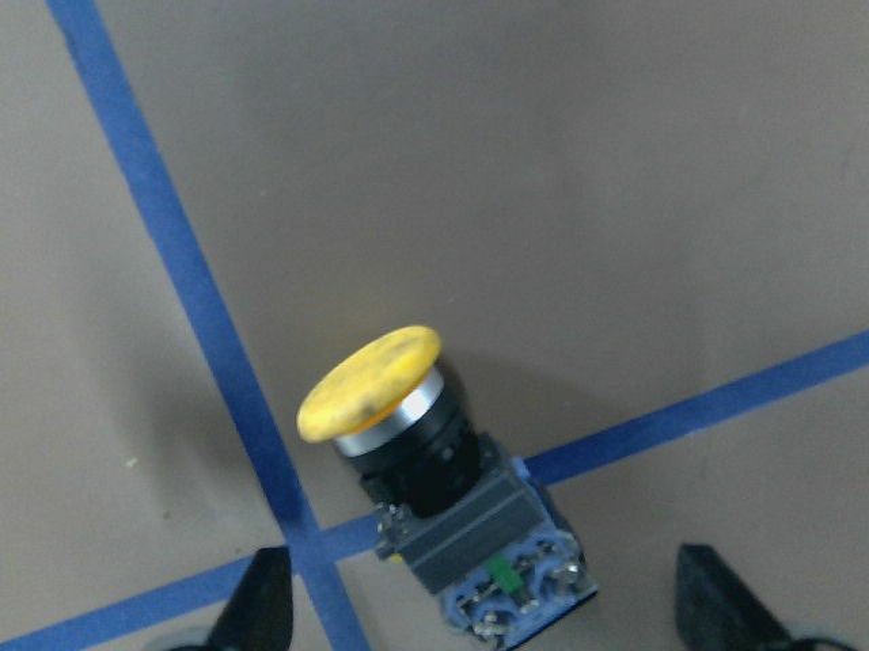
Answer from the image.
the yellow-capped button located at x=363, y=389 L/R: left
